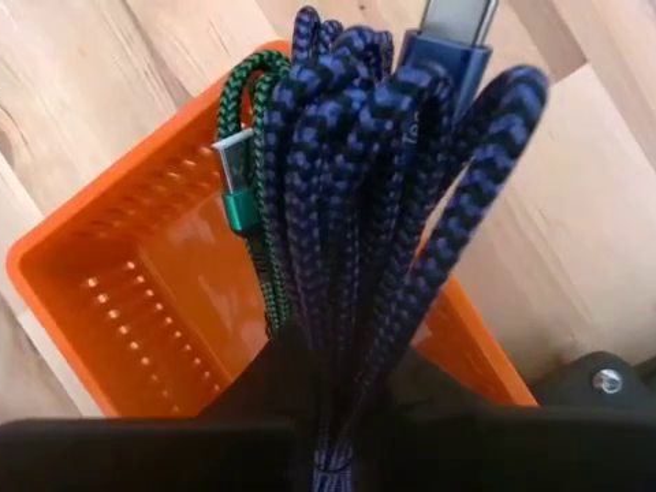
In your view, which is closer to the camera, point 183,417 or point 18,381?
point 183,417

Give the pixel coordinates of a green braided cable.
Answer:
(245,192)

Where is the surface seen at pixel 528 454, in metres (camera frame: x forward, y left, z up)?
(0.037, -0.016, -0.017)

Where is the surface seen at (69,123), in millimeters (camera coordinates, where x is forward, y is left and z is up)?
(193, 120, 57)

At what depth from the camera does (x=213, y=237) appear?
0.617ft

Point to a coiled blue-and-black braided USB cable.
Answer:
(380, 178)

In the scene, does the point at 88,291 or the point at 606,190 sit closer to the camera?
the point at 88,291

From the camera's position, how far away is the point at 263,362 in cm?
7.3

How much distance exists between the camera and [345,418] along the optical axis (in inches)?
3.12

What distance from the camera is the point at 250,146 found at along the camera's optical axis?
0.338 ft

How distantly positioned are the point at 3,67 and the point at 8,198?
6.2 centimetres

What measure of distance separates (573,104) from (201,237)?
158 mm

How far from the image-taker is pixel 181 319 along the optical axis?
190mm

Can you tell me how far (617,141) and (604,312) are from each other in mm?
68

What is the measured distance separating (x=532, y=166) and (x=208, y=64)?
14.0cm

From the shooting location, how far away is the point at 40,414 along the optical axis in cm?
21.5

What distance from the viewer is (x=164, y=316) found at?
17.9cm

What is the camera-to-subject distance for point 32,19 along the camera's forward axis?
188 millimetres

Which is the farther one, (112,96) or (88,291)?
(112,96)
